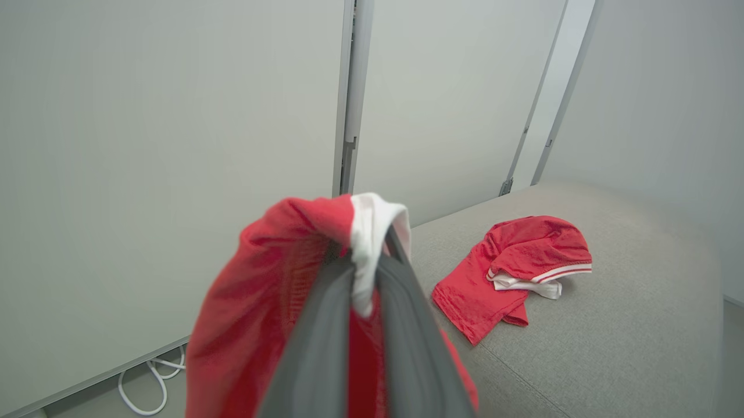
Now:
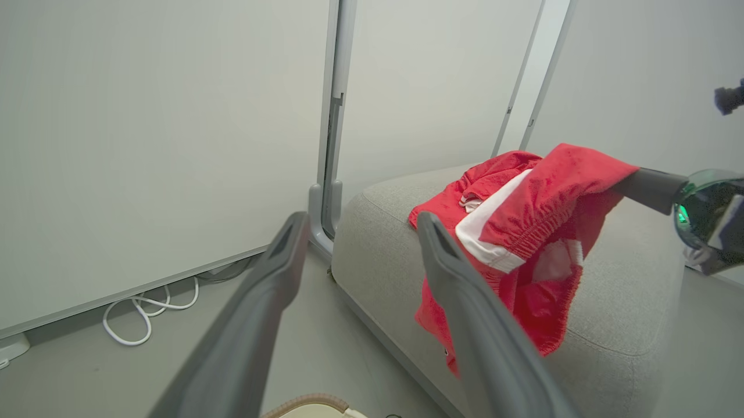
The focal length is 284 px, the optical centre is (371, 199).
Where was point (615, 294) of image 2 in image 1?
[663, 398]
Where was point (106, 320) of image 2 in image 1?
[121, 385]
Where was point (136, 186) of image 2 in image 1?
[145, 258]
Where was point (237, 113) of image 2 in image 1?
[247, 173]
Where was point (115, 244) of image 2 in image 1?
[126, 316]
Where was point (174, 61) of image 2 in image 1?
[179, 131]
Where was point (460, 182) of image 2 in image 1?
[485, 246]
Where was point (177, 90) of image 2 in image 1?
[184, 159]
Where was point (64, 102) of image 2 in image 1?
[65, 187]
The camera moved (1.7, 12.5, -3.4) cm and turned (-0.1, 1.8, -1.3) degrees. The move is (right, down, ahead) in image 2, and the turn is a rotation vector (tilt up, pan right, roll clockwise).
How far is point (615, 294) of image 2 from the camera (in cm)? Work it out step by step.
In image 1: (663, 398)
Lens distortion: too large to triangulate
Depth ≈ 36.2 cm
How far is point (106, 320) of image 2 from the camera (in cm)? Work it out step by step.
In image 1: (121, 385)
Lens distortion: too large to triangulate
Depth ≈ 60.2 cm
